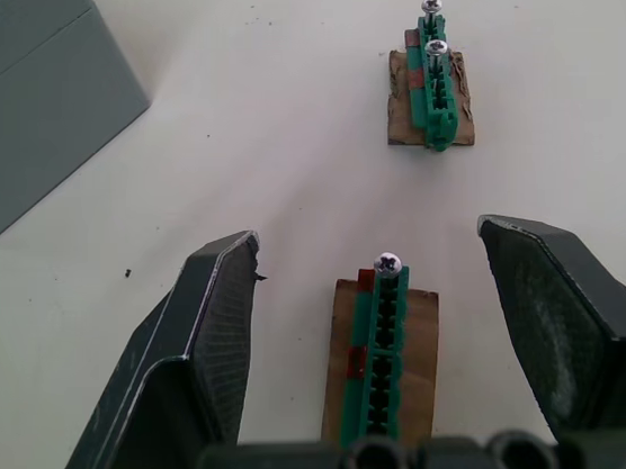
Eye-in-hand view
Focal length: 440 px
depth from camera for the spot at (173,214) approximately 13.0 cm
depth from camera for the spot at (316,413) approximately 10.2 cm
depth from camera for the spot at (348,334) approximately 10.7 cm
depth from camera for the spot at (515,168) approximately 12.3 cm
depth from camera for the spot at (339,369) approximately 10.4 cm
